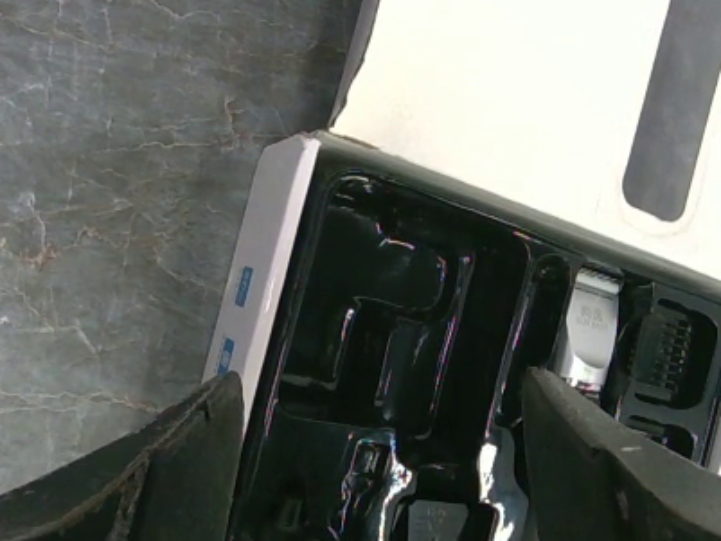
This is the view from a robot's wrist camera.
**Question:** i need the depth for the spot at pixel [67, 88]
**Answer:** Looks like 0.275 m.

**Question:** Which has the larger depth value, the black comb guard located at [671, 345] or the spot at pixel [200, 324]?
**Answer:** The black comb guard located at [671, 345].

**Question:** Say the depth of the spot at pixel [155, 261].
**Answer:** It's about 0.293 m away.

